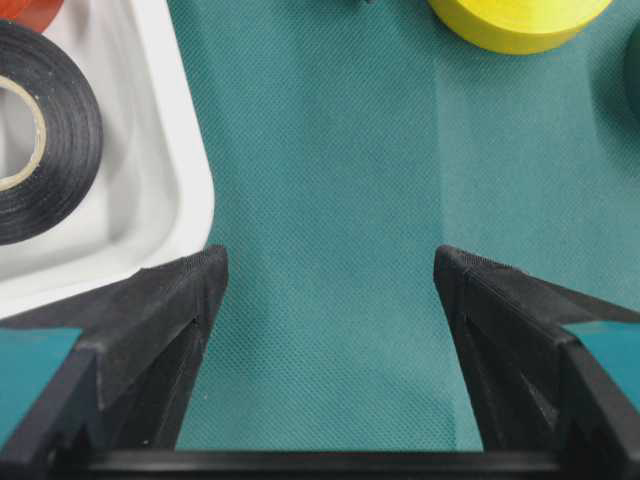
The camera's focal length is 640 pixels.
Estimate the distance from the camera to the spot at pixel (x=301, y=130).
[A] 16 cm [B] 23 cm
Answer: [B] 23 cm
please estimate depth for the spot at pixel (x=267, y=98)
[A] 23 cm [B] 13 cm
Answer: [A] 23 cm
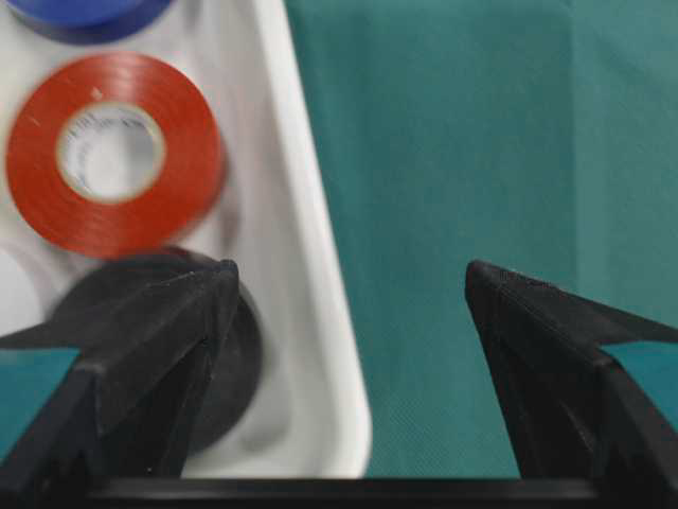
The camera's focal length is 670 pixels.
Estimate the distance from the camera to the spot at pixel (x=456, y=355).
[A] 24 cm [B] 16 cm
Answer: [A] 24 cm
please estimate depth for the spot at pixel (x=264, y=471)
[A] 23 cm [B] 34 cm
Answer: [A] 23 cm
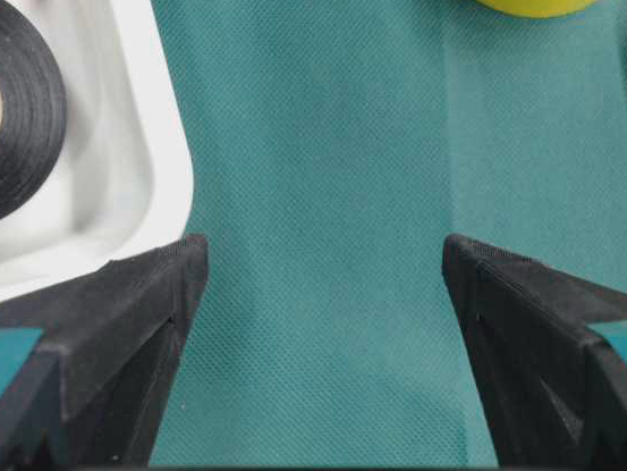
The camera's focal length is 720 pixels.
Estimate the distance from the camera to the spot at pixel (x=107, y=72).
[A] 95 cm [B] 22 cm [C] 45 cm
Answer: [B] 22 cm
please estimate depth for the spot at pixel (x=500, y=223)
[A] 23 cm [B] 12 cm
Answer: [A] 23 cm
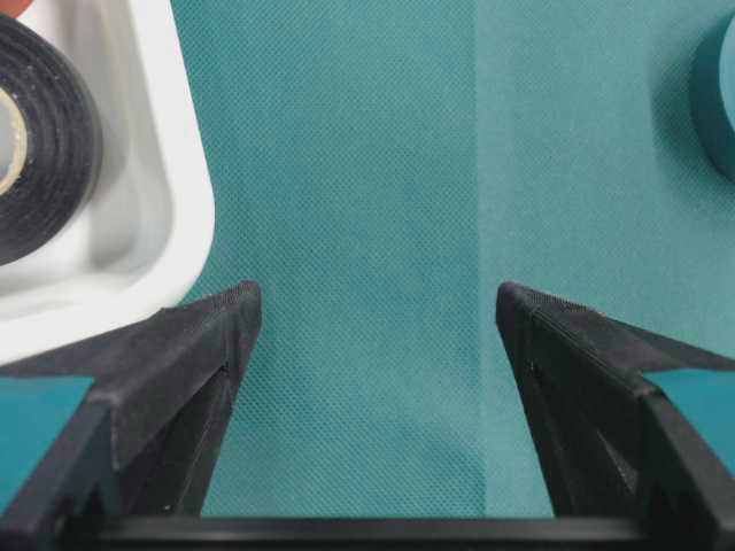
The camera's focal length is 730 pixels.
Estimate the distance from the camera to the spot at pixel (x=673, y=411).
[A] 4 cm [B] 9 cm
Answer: [B] 9 cm
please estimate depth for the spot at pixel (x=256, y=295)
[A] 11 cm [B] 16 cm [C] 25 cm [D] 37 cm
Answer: [B] 16 cm
